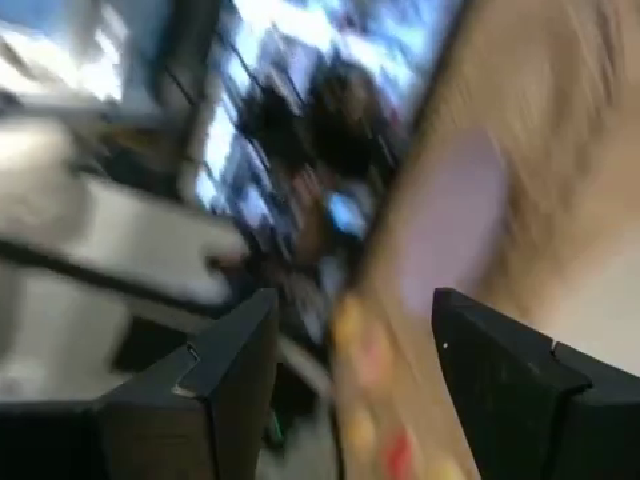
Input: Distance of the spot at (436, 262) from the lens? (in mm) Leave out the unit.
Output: 477
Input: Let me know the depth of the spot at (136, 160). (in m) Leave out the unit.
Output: 2.227
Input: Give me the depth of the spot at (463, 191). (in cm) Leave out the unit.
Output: 46.7
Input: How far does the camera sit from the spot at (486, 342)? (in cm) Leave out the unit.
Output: 7.8
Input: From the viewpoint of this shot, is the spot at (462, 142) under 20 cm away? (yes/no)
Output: no
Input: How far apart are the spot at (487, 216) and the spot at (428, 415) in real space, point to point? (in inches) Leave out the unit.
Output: 7.6
